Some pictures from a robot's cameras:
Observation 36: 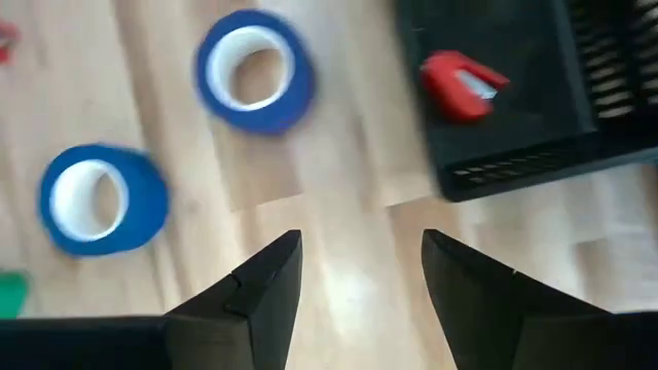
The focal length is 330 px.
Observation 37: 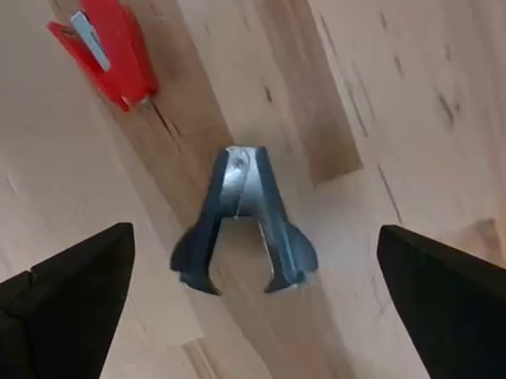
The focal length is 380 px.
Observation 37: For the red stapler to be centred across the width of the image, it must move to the right.
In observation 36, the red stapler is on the right.
